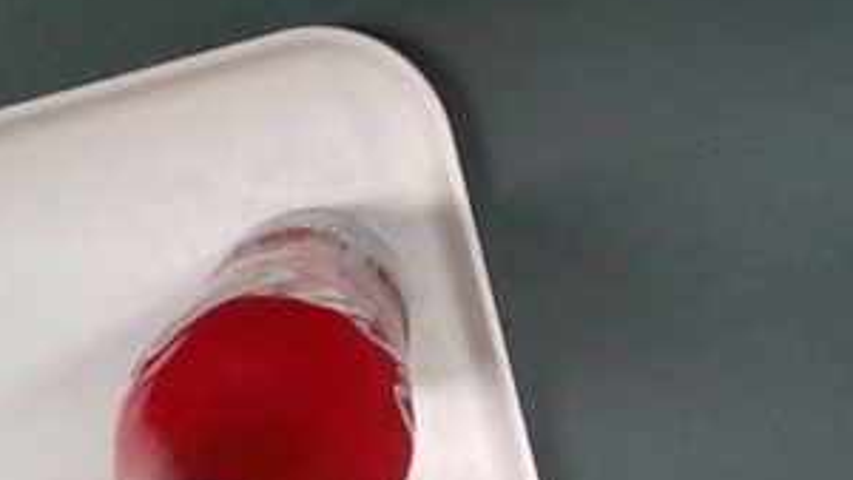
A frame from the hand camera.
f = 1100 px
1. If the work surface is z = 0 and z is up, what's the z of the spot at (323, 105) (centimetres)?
0.0
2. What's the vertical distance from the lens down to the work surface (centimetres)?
28.7
